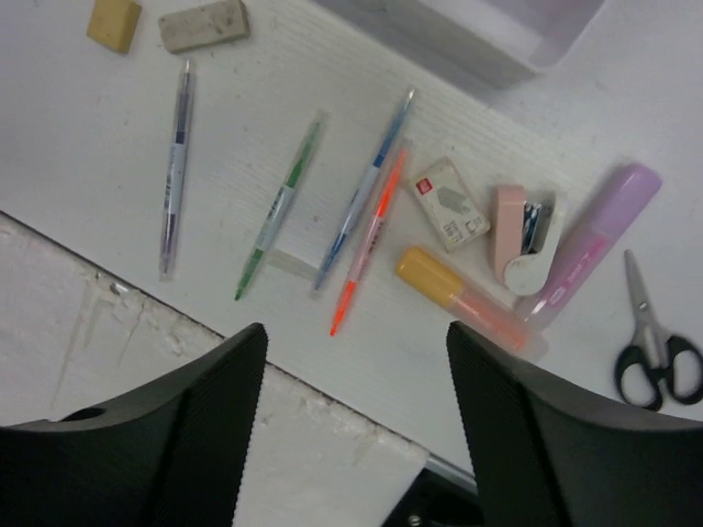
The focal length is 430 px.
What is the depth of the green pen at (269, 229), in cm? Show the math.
True size ~ 14.5 cm
Edge pixels: (236, 300), (325, 113)
Size in the image = sqrt((325 - 236)**2 + (300 - 113)**2) = 207 px
Distance from the camera = focal length * true size / size in the image = 430 * 14.5 / 207 = 30.1 cm
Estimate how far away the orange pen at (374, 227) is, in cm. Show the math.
True size ~ 14.2 cm
Edge pixels: (331, 335), (409, 143)
Size in the image = sqrt((409 - 331)**2 + (335 - 143)**2) = 207 px
Distance from the camera = focal length * true size / size in the image = 430 * 14.2 / 207 = 29.5 cm
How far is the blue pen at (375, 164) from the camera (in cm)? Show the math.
True size ~ 14.3 cm
Edge pixels: (319, 287), (411, 89)
Size in the image = sqrt((411 - 319)**2 + (287 - 89)**2) = 218 px
Distance from the camera = focal length * true size / size in the image = 430 * 14.3 / 218 = 28.2 cm
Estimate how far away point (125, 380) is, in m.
0.336
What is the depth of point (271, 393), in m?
0.325
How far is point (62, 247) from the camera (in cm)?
32.1
